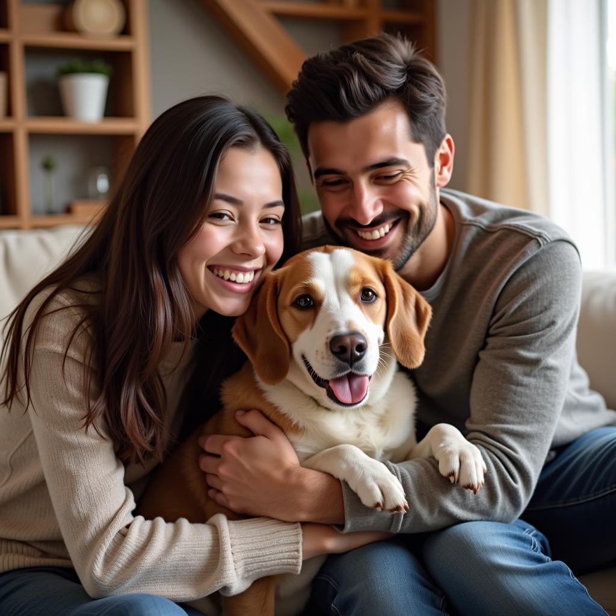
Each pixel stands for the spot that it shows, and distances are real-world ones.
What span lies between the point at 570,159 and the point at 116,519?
3.00 metres

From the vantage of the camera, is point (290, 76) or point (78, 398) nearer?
point (78, 398)

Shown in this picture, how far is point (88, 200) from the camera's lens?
454 centimetres

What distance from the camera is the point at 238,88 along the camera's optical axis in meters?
4.87

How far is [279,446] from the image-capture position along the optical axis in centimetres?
174

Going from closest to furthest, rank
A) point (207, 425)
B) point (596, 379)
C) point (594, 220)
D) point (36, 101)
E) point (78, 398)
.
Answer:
point (78, 398) → point (207, 425) → point (596, 379) → point (594, 220) → point (36, 101)

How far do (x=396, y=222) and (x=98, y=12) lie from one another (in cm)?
297

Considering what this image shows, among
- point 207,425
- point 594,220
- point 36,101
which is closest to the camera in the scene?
point 207,425

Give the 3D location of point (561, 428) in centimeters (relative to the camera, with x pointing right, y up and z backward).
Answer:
(70, -33, -206)

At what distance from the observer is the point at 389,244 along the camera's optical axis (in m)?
2.03

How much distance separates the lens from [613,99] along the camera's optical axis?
3.70m

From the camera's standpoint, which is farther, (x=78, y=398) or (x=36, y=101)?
(x=36, y=101)

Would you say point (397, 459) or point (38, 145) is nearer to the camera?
point (397, 459)

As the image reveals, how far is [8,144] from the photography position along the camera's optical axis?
4234 mm

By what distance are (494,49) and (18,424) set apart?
124 inches

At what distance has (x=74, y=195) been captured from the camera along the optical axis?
15.3 feet

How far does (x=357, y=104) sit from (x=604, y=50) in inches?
90.7

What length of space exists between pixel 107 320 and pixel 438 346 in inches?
35.2

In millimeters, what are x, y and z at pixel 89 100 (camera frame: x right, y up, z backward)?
(-1247, 1185, -4242)

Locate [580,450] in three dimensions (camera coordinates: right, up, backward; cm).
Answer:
(74, -39, -202)

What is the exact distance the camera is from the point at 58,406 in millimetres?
1559

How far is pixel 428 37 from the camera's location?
4.84 m

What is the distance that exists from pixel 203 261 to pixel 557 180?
2591 millimetres
